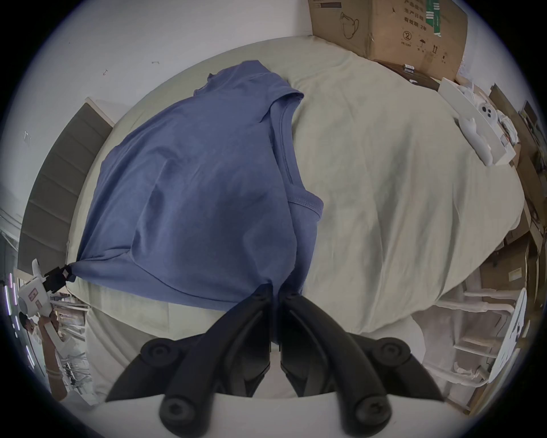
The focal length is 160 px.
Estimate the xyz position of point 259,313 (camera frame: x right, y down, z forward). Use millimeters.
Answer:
(-7, 48, 73)

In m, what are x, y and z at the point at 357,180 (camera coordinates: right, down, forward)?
(0.090, -0.041, 0.156)

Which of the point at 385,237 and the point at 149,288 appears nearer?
the point at 385,237

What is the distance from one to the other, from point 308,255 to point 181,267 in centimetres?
13.3

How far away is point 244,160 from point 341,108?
0.175m

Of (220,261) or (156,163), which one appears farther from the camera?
(156,163)

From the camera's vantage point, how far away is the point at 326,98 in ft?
0.701

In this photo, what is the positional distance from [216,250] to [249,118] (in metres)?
0.190

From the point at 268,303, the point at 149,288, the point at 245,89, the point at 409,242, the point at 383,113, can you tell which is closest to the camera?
the point at 268,303

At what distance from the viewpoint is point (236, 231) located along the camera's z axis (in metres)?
0.148

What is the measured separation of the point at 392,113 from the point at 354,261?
253 mm

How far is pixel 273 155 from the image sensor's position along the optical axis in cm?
17.0

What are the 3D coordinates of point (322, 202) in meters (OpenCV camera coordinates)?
(0.048, -0.016, 0.152)

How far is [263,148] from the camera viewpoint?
0.580 feet

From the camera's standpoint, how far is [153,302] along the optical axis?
0.152 meters

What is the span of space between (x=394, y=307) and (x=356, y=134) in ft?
0.680

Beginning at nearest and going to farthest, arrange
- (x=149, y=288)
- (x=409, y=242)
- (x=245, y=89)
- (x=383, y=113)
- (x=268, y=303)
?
(x=268, y=303), (x=409, y=242), (x=149, y=288), (x=383, y=113), (x=245, y=89)

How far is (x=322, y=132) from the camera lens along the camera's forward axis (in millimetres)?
187

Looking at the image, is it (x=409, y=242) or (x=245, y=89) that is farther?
(x=245, y=89)

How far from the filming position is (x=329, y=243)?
0.141m

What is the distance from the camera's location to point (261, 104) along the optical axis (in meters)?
0.215

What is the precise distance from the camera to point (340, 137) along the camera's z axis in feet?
0.592
